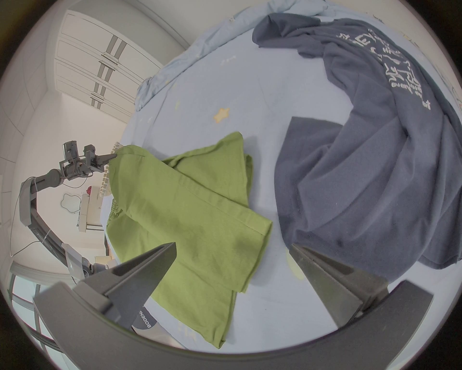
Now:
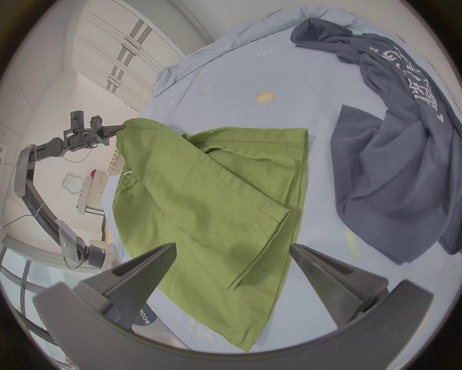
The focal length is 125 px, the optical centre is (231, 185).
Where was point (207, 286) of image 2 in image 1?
[184, 294]
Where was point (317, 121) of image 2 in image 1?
[265, 139]
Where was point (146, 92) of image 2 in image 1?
[130, 104]
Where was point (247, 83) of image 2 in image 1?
[208, 98]
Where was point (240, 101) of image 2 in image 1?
[201, 121]
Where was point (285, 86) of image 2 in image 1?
[240, 99]
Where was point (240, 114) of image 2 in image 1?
[200, 136]
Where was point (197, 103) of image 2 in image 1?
[168, 122]
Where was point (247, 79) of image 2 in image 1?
[209, 93]
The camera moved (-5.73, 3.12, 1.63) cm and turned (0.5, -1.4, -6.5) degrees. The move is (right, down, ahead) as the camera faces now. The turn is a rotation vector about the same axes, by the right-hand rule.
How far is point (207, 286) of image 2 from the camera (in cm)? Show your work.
Same point in image 1: (184, 294)
Lens distortion: too large to triangulate
Estimated depth ≈ 13.1 cm
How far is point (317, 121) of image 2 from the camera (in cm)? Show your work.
Same point in image 1: (265, 139)
Lens distortion: too large to triangulate
Estimated depth ≈ 12.9 cm
